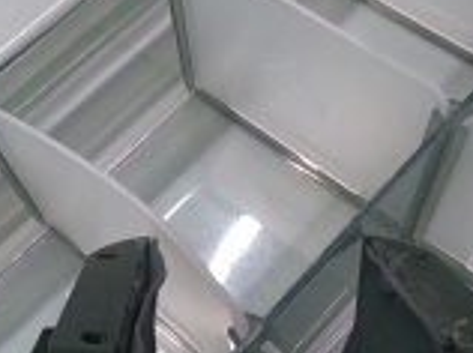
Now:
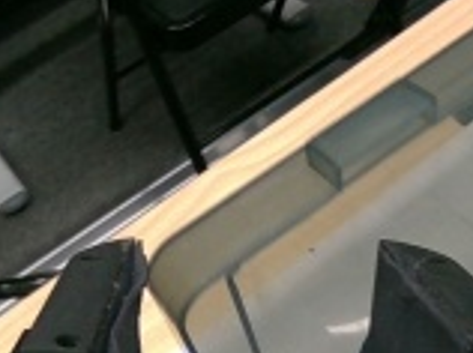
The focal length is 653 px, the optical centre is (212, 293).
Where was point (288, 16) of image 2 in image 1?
out of view
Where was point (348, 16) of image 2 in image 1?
out of view
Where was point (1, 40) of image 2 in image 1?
out of view
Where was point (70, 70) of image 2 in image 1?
out of view
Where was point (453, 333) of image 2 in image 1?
on the gripper
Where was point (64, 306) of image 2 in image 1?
on the gripper
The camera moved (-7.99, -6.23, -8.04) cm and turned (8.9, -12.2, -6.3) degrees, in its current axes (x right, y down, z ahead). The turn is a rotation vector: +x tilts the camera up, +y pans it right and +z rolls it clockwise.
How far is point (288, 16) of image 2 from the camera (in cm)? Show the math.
Match in image 1: out of view, so can't triangulate
Depth ≈ 145.1 cm
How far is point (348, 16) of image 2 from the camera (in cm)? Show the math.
Match in image 1: out of view, so can't triangulate
Depth ≈ 145.4 cm
